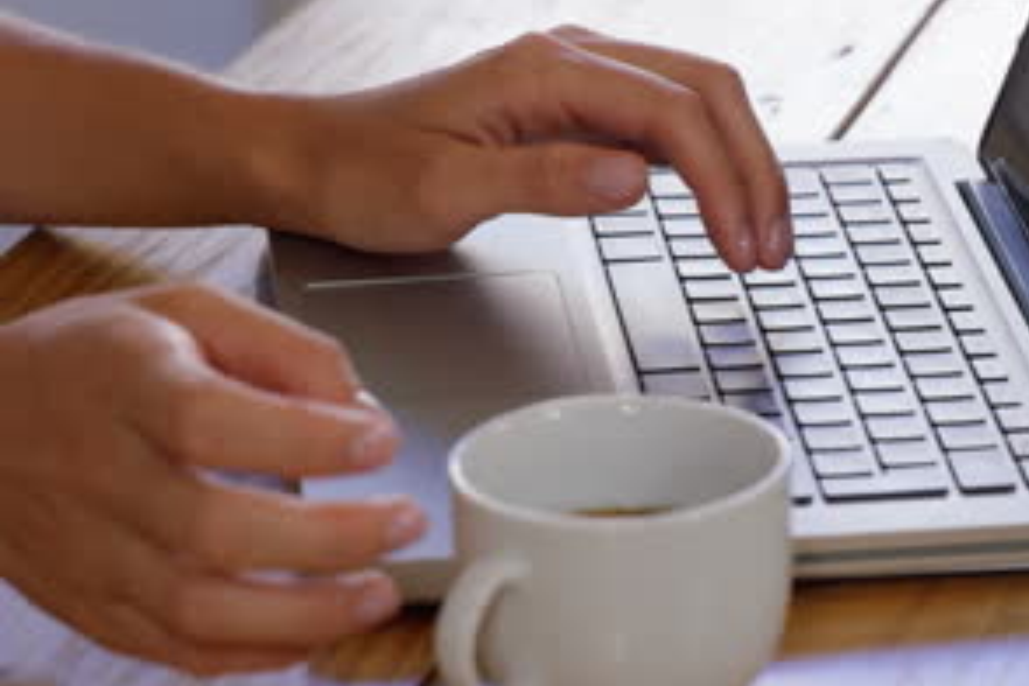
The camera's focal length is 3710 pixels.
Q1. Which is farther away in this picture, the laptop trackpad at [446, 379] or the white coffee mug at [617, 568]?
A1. laptop trackpad

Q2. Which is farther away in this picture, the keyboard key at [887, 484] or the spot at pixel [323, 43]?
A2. spot at pixel [323, 43]

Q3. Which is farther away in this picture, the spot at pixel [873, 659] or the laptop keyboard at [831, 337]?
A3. laptop keyboard at [831, 337]

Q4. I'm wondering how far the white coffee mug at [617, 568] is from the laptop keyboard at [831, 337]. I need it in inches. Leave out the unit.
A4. 10.9

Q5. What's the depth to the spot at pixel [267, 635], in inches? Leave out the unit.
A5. 39.0

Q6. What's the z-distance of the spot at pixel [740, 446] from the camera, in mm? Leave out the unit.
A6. 1015

